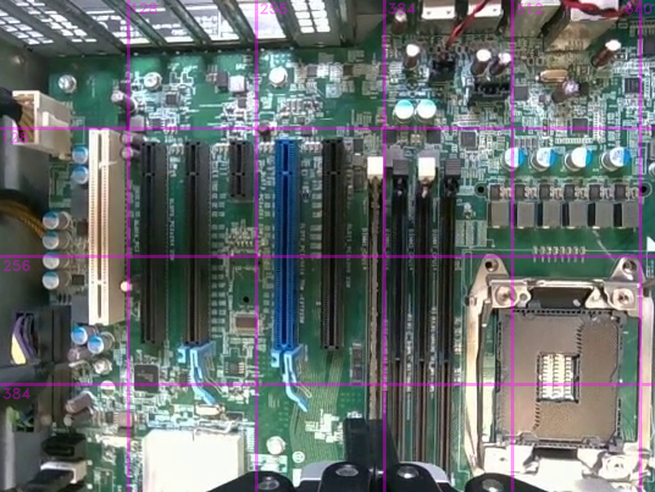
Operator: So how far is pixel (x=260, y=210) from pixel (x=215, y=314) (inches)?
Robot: 2.0in.
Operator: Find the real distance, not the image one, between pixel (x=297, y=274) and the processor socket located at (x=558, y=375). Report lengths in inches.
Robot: 4.7in.
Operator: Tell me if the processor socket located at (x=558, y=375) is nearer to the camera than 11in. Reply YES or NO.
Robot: YES.
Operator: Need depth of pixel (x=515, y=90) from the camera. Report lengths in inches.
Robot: 8.1in.
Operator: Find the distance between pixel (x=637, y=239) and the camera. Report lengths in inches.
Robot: 7.9in.
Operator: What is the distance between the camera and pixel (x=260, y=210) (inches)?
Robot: 8.5in.
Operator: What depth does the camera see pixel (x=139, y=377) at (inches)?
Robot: 8.8in.
